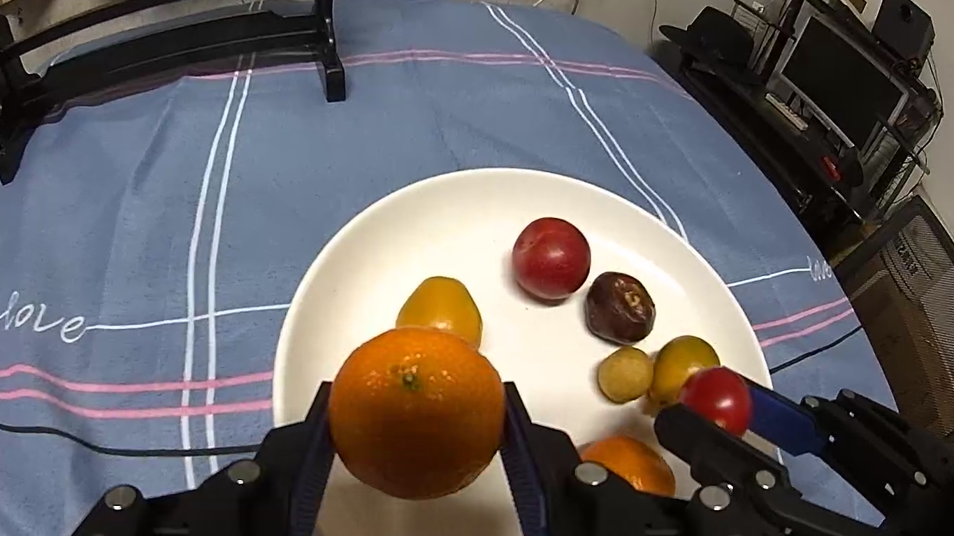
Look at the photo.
**Tell me how wide the red apple at <549, 252> is. Tell me briefly.**
Somewhere near 41mm.

**The large orange mandarin at <417, 407>: how wide? Tell me briefly.**
43mm, roughly.

**The large orange mandarin at <417, 407> is how far from the camera? Answer in a sentence.**
It's 92mm away.

